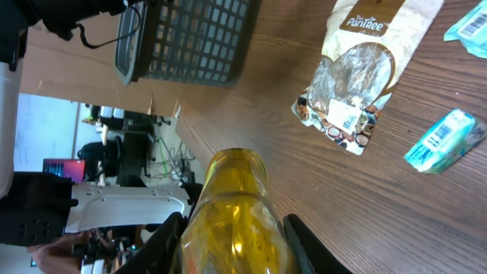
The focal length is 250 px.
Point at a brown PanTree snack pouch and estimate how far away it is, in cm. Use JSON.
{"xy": [377, 27], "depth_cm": 35.1}
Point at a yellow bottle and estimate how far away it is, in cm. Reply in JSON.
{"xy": [232, 242], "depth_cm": 7.0}
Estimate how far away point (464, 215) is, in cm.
27.8
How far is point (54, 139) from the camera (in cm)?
347.9
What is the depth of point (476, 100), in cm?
27.9
